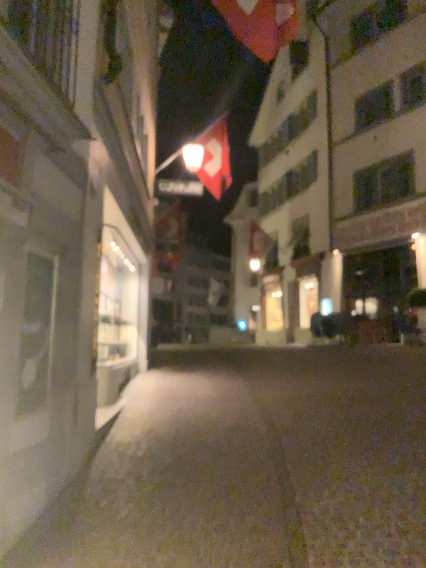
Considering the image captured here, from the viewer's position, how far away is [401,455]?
173 inches

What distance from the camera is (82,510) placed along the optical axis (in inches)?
131

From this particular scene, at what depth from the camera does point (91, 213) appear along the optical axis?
13.7 feet

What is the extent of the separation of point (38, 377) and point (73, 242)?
1.11 metres

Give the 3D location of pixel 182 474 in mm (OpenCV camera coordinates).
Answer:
(-249, 1627, 3975)

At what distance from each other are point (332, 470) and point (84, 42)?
13.4ft

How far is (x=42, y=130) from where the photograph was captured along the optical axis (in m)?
2.86

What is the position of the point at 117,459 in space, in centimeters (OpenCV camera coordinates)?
(-84, 162, 428)

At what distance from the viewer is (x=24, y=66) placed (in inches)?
98.2

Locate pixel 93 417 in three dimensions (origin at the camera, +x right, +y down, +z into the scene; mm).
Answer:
(-1089, 1275, 4406)

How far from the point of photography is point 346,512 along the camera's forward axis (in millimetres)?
3383

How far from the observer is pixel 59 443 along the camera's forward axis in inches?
141

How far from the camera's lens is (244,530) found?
3160 millimetres

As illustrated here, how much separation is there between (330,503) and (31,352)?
239cm

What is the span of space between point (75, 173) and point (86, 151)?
0.26 metres

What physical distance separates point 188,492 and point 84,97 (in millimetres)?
3168

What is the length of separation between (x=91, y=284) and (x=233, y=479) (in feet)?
6.73

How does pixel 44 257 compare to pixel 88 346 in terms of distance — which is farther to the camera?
pixel 88 346

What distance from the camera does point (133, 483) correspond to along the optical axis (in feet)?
12.4
